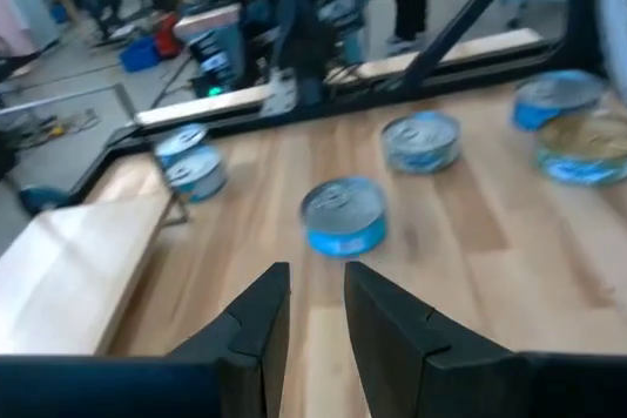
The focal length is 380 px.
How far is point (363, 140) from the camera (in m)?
0.52
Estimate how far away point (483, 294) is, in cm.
30.0
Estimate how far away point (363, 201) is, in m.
0.37
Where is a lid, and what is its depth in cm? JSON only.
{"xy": [343, 206], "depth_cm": 37.8}
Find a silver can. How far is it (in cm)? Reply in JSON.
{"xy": [196, 175], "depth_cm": 49.6}
